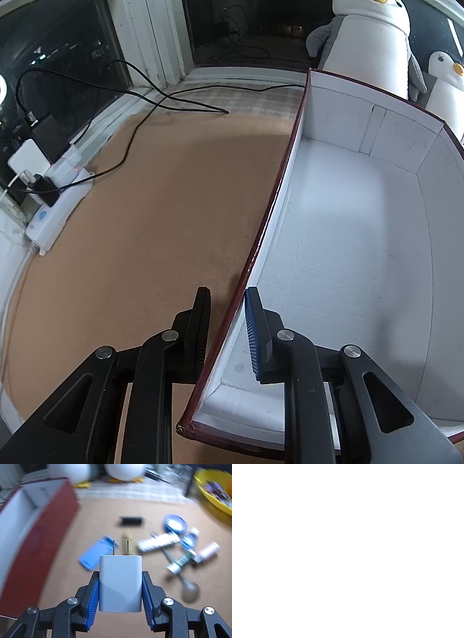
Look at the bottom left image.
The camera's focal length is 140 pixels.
I'd like to know the width of the white plug charger at (120, 583). I need it in cm. Round it. Return JSON.
=> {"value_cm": 3}
What's the distance to the yellow bowl at (209, 489) from the camera position in cm? Round it. Return JSON.
=> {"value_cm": 32}
